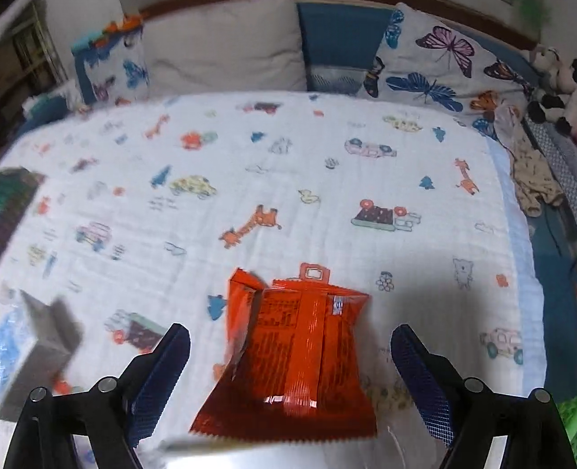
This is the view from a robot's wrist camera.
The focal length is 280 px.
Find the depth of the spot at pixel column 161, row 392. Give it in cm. Roughly 7.4 cm from the viewpoint.
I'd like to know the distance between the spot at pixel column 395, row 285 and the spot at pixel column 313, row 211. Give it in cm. Close to 8.4 cm.
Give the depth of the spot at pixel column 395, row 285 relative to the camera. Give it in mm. It's about 176 mm away.
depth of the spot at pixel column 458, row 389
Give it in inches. 2.4 in.
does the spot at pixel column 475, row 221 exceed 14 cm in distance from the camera yes
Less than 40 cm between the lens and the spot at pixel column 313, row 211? yes
